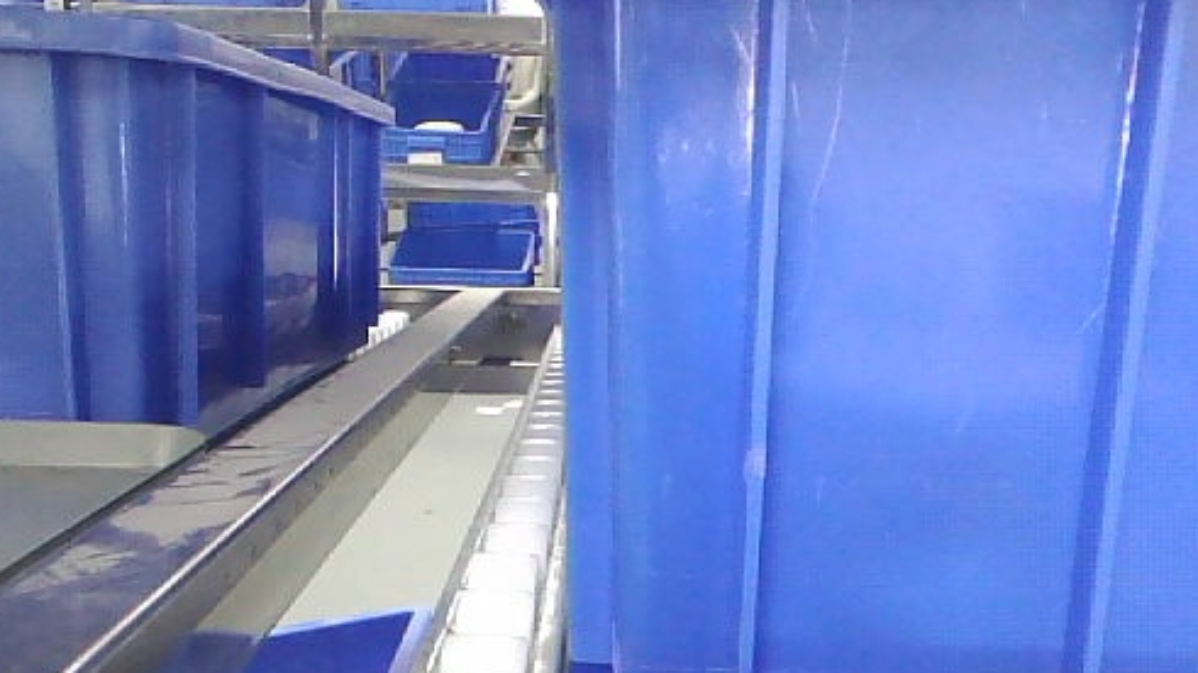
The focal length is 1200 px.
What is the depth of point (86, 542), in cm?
31.4
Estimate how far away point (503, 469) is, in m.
0.501
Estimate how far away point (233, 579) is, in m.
0.321
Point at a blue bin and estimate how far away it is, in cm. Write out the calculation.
Position in the image: (15, 162)
Edges: (83, 418), (99, 16)
Size in pixels = sqrt((99 - 83)^2 + (418 - 16)^2) = 402 px
Physical size ≈ 14.7 cm
Depth = focal length * physical size / size in pixels = 1200 * 14.7 / 402 = 43.9 cm
